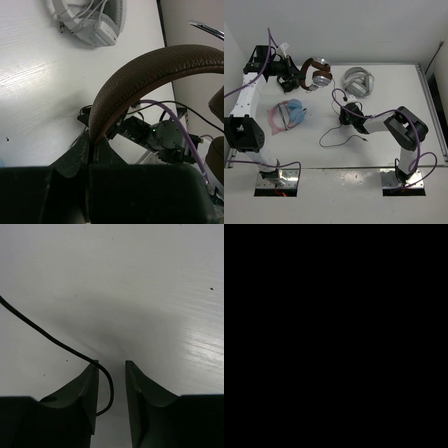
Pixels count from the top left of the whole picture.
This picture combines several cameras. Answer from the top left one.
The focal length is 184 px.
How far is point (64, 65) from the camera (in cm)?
44.6
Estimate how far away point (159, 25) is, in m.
0.753
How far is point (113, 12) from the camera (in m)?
0.454
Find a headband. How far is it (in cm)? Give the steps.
Position in the image: (152, 65)
Edges: (90, 113), (221, 50)
Apparent size = √((221 − 90)² + (113 − 50)²) = 145 px
Physical size ≈ 8.5 cm
Depth = focal length × physical size ÷ apparent size = 184 × 8.5 ÷ 145 = 10.8 cm
